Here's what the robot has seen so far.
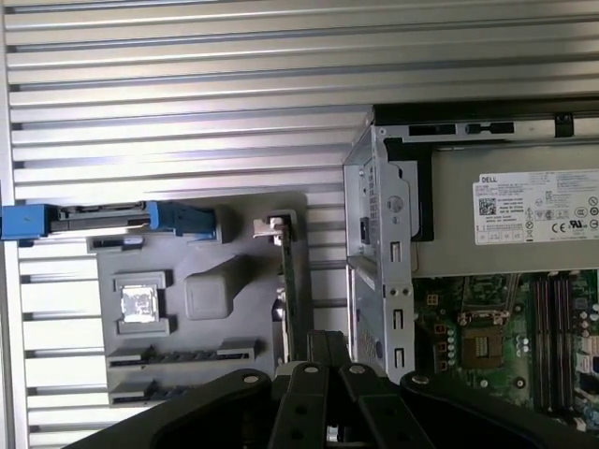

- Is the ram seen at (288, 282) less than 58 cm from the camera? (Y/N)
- Y
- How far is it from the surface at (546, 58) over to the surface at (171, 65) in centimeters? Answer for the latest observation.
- ~37.8 cm
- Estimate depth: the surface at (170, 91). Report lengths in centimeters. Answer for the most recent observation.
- Approximately 37.9 cm.
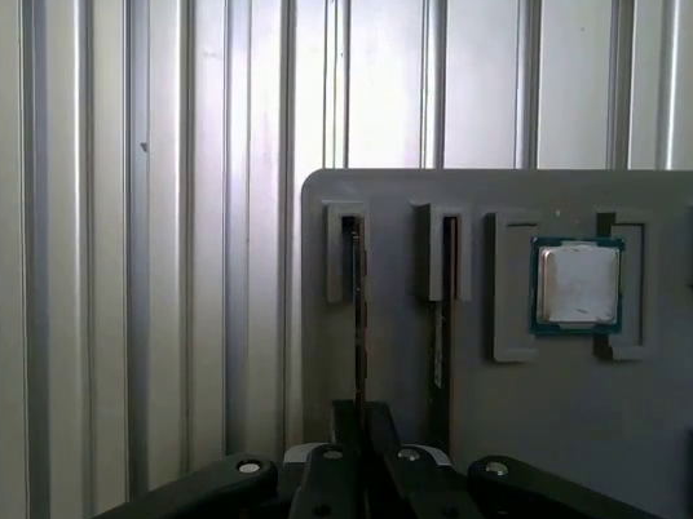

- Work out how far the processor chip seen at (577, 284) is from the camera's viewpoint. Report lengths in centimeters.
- It's roughly 19.5 cm from the lens.
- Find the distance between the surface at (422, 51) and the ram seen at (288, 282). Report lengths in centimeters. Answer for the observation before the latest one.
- approx 26.7 cm
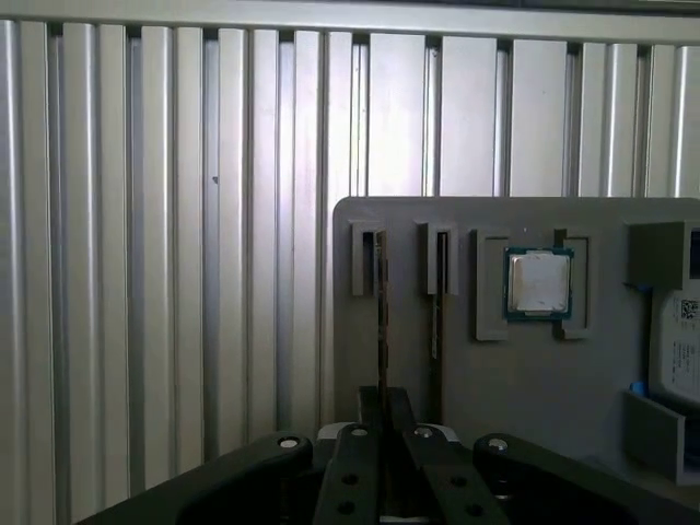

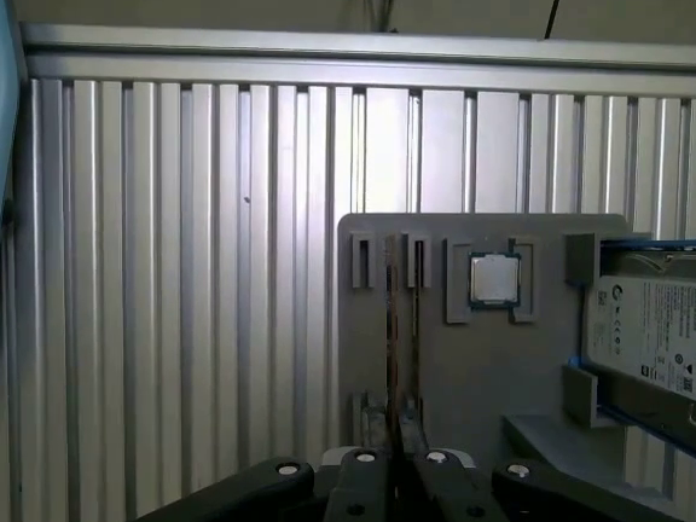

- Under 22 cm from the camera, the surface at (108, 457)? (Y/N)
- N
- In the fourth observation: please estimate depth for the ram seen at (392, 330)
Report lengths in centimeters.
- Looks like 32.8 cm.
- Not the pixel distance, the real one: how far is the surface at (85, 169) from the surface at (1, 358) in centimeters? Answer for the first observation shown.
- approx 21.8 cm
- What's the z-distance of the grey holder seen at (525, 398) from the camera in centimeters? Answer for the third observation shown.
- About 23.3 cm.
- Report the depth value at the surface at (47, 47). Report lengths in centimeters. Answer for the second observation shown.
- That's 19.2 cm.
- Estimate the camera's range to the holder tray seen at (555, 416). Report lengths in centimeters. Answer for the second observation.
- Somewhere near 21.0 cm.
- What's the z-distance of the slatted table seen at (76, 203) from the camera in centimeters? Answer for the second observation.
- The depth is 19.5 cm.
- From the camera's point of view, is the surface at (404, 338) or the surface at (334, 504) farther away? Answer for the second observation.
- The surface at (404, 338) sits farther back.
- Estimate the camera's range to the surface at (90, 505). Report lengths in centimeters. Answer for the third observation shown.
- 23.2 cm.
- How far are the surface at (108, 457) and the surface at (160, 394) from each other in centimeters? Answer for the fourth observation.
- roughly 5.7 cm
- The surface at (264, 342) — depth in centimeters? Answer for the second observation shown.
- The surface at (264, 342) sits about 20.4 cm away.
